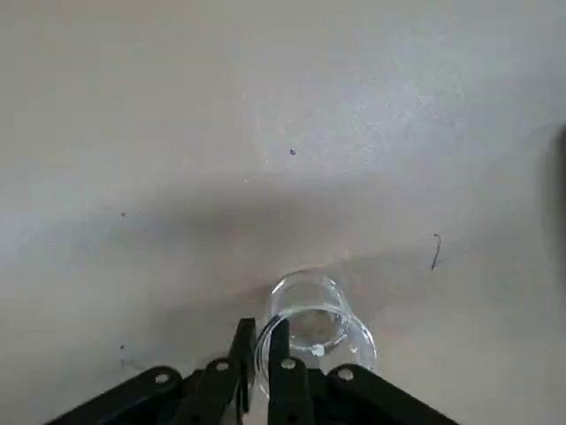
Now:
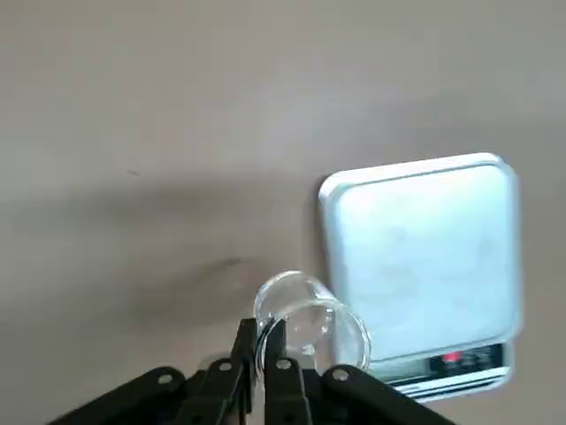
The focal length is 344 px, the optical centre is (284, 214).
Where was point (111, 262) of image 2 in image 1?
[288, 279]
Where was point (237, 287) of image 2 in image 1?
[461, 295]
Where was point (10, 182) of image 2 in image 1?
[154, 188]
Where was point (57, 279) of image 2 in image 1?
[220, 308]
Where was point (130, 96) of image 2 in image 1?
[294, 48]
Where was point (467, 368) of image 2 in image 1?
out of view
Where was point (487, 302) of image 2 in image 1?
out of view
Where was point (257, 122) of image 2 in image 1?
[474, 53]
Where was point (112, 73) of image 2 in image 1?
[268, 19]
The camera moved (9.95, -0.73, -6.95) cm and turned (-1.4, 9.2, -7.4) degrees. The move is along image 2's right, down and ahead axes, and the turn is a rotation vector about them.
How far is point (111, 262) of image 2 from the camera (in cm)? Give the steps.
Match in image 1: (288, 279)
Lens distortion: small
Corrected for the turn = (288, 279) rotated by (1.4, -9.2, 7.4) degrees = (225, 268)
Parallax in x = 225 - 111 = 114 px
Pixels from centre = 225 - 284 = -59 px
Depth = (focal length * move right - pixels from centre * move ahead) / parallax = (344 * 9.95 - (-59) * (-6.95)) / 114 = (3422.8 - 410.05) / 114 = 3012.75 / 114 = 26.4 cm
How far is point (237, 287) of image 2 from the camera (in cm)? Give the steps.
Match in image 1: (461, 295)
Lens distortion: small
Corrected for the turn = (461, 295) rotated by (1.4, -9.2, 7.4) degrees = (385, 299)
Parallax in x = 385 - 237 = 148 px
Pixels from centre = 385 - 284 = 101 px
Depth = (focal length * move right - pixels from centre * move ahead) / parallax = (344 * 9.95 - 101 * (-6.95)) / 148 = (3422.8 - (-701.95)) / 148 = 4124.75 / 148 = 27.9 cm
